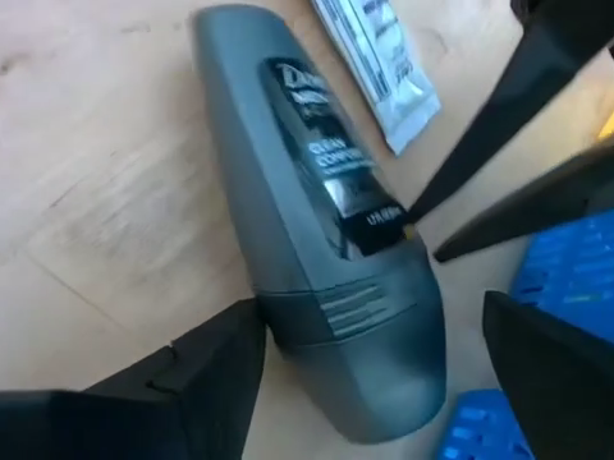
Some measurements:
the dark grey Dove bottle at pixel <308, 219> less than 1.4 centimetres from the end effector fingertips
Return a boolean.
=> false
How far to go forward till I'm level with the small silver sachet at pixel <372, 58>? Roughly is fine. Write numbers in words.
=> six centimetres
tell me up or down in the wrist image to point at the small silver sachet at pixel <372, 58>
=> up
